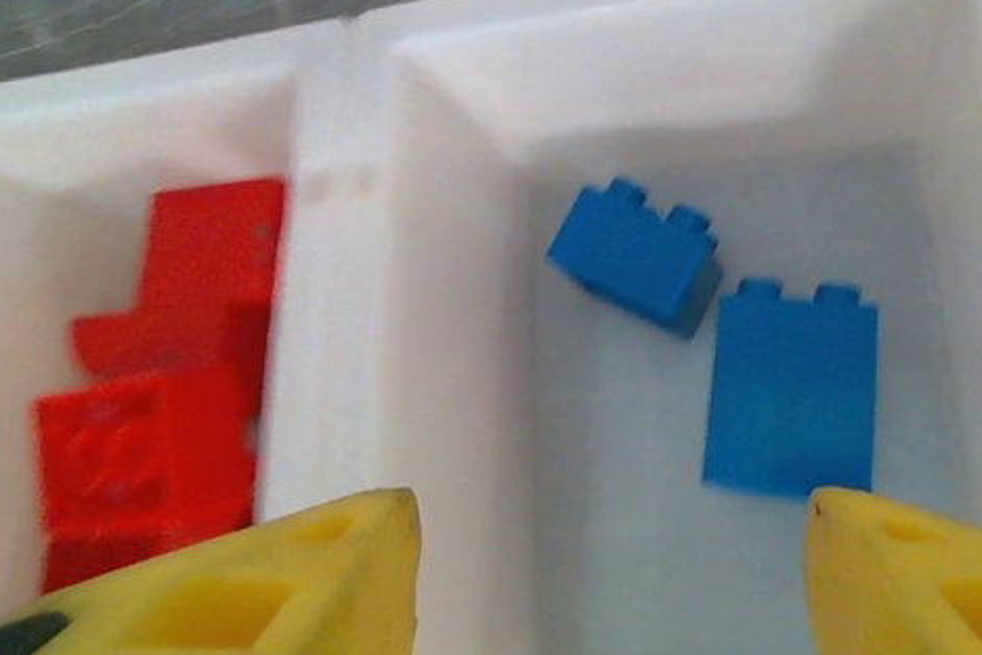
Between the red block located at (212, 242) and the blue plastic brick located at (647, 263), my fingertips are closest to the blue plastic brick.
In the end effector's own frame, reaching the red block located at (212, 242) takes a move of 10.0 cm left, 2.2 cm down and 11.3 cm forward.
